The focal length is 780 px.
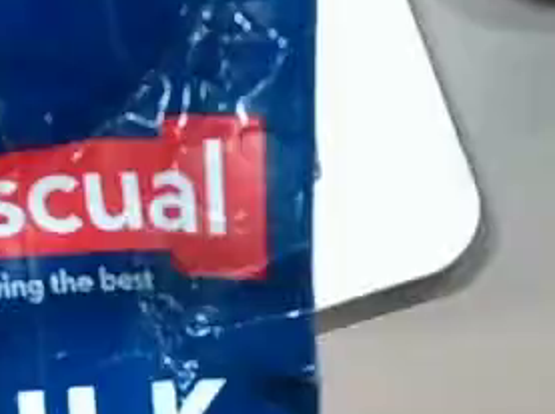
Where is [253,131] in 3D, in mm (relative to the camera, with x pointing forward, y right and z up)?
(86, -3, 8)

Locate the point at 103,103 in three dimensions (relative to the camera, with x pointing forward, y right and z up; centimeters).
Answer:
(8.4, -1.9, 1.1)

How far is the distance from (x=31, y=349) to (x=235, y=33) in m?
0.042

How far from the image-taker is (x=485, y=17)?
17.19 inches

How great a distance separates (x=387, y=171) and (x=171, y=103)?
0.338 metres

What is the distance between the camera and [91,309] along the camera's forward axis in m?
0.088

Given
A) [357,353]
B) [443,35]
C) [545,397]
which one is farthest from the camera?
[443,35]

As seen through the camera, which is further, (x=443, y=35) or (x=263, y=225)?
(x=443, y=35)

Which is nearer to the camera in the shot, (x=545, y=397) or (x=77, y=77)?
(x=77, y=77)

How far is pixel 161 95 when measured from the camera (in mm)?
85

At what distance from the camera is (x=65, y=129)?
84 mm

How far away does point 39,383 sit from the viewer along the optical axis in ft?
0.291

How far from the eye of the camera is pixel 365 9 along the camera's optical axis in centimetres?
44.7

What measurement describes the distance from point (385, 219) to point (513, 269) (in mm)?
65

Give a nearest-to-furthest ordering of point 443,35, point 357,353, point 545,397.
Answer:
point 545,397 → point 357,353 → point 443,35

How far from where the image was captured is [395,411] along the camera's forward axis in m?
0.384

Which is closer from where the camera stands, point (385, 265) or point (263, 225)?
point (263, 225)

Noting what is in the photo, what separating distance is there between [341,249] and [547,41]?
0.143 metres

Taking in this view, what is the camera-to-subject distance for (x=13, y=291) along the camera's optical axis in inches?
3.40

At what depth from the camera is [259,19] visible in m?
0.083

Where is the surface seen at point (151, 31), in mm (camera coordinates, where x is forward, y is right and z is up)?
(83, -13, 18)

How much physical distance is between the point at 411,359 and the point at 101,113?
0.328 metres
